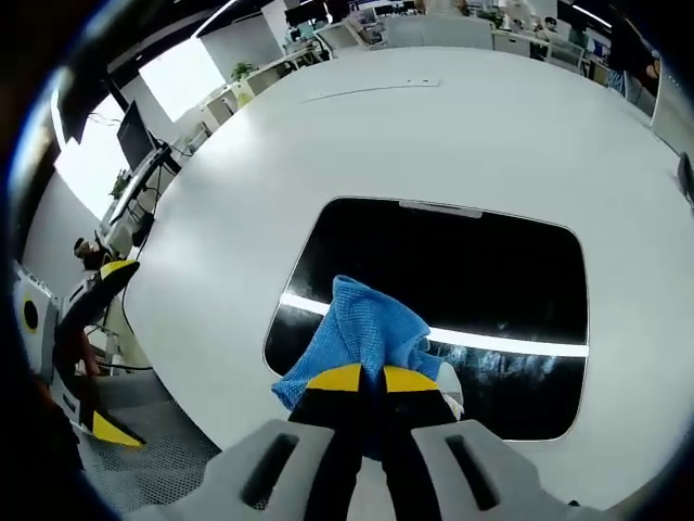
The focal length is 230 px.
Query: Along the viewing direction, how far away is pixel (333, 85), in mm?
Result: 454
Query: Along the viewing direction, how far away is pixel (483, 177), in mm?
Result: 185
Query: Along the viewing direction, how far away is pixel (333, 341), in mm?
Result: 117
